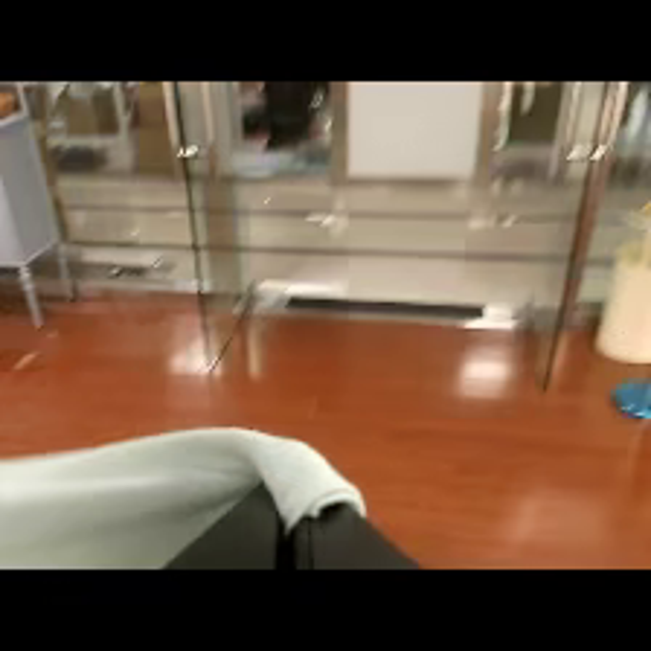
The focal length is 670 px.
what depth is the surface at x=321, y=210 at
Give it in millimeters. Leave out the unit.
1171
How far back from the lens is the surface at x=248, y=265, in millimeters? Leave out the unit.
1254
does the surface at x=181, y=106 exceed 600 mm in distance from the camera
yes
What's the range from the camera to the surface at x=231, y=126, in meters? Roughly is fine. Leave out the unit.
1.11
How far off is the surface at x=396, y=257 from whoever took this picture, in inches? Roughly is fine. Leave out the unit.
47
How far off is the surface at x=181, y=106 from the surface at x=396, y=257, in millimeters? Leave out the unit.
449
